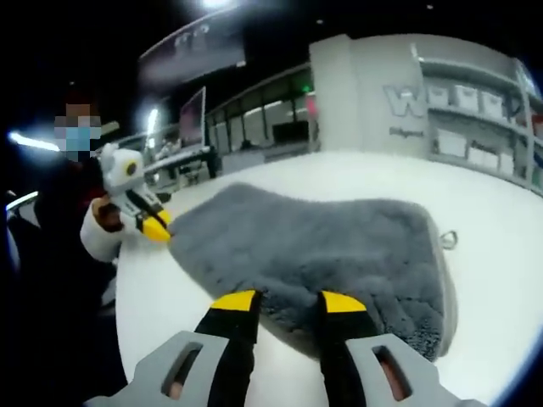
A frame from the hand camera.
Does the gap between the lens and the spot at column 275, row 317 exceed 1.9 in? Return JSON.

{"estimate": true}

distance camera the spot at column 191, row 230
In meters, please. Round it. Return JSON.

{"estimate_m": 0.24}

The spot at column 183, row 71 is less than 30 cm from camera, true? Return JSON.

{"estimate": false}

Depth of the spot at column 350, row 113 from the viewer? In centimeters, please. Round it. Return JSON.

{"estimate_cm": 224}

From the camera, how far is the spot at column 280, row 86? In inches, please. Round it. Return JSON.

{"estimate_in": 133}

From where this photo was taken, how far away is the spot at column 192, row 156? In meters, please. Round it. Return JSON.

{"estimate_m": 0.58}

